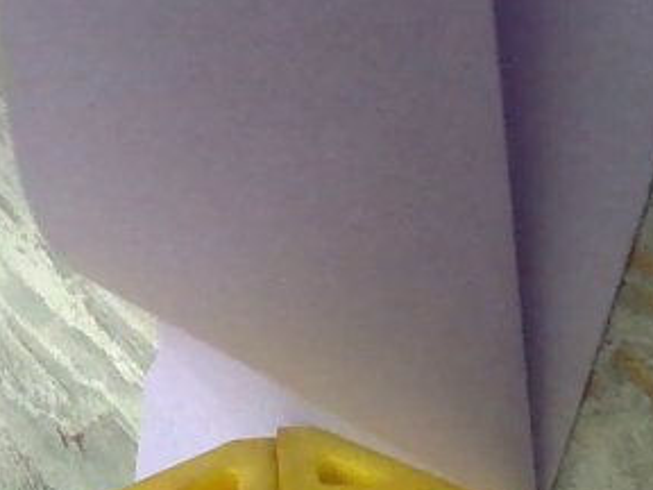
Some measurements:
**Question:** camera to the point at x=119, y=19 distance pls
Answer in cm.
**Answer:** 6.2 centimetres

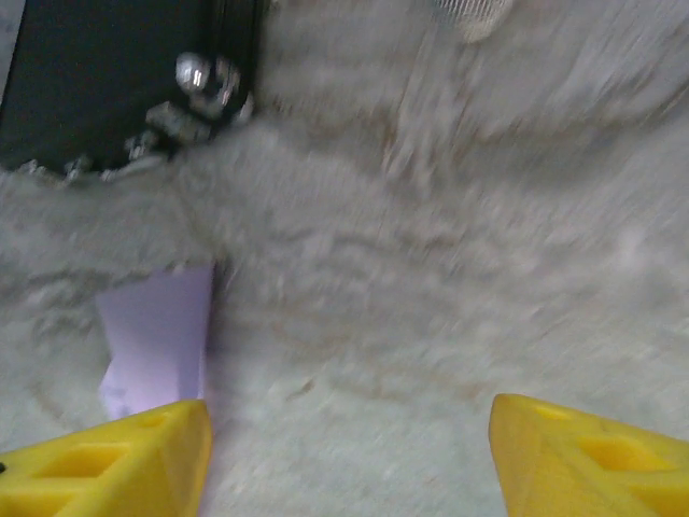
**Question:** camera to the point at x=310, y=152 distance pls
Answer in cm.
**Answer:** 29.3 centimetres

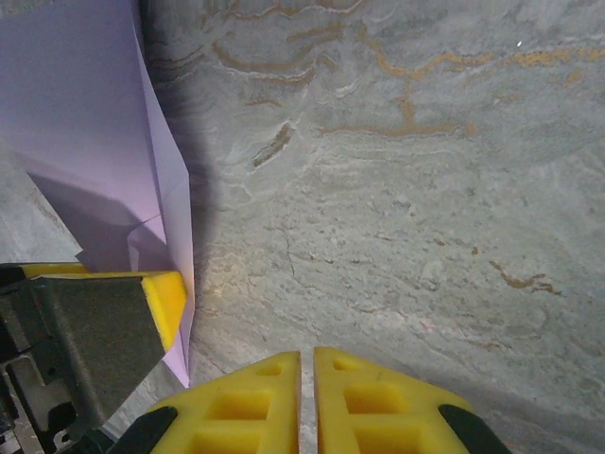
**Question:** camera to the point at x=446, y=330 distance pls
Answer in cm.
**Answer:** 10.5 centimetres

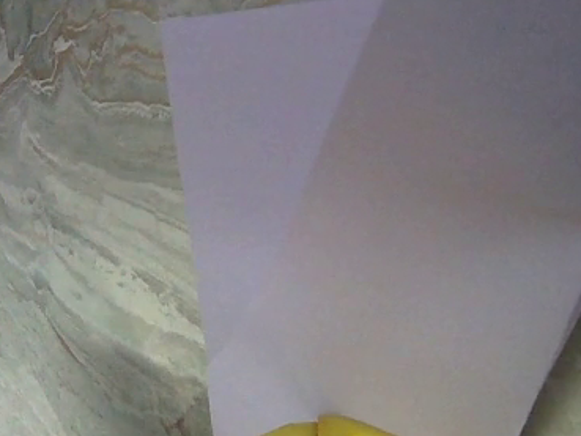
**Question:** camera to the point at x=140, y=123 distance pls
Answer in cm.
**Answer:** 12.3 centimetres

